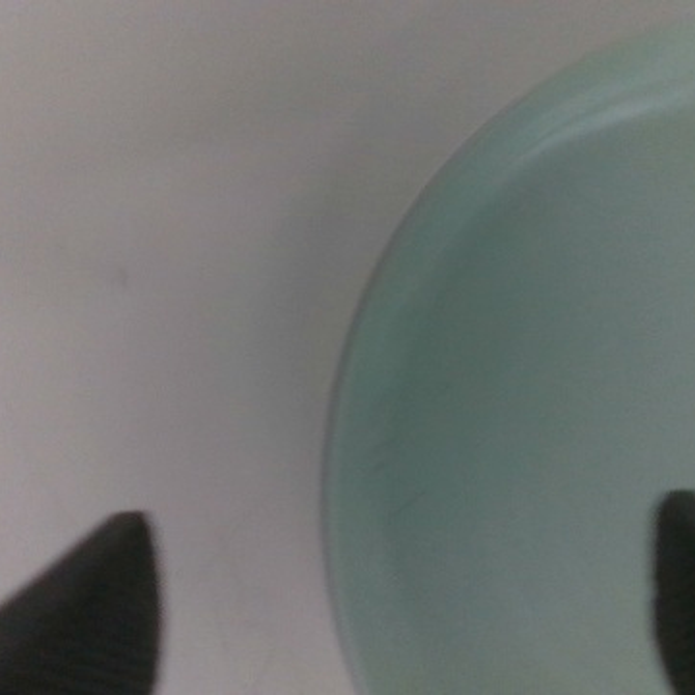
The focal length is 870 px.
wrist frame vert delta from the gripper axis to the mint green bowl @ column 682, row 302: 0.7 cm up
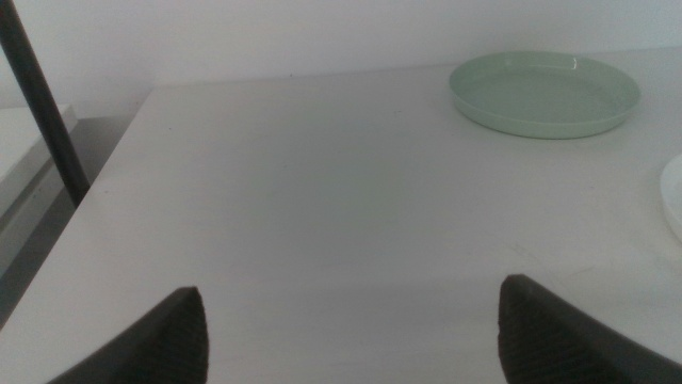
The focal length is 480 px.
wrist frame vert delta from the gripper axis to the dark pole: 4.4 cm up
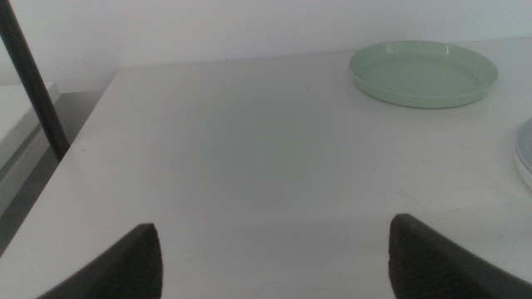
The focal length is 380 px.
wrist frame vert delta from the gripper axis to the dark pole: 3.8 cm up
